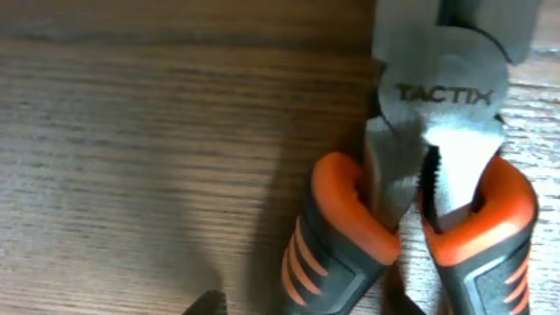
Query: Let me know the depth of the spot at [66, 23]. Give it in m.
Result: about 0.07 meters
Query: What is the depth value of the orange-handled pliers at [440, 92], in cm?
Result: about 5 centimeters
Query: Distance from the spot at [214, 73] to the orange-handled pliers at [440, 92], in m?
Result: about 0.04 meters
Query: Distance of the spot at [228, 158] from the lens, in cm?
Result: about 8 centimeters
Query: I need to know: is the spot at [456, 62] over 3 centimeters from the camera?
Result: yes
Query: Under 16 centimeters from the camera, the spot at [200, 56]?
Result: yes
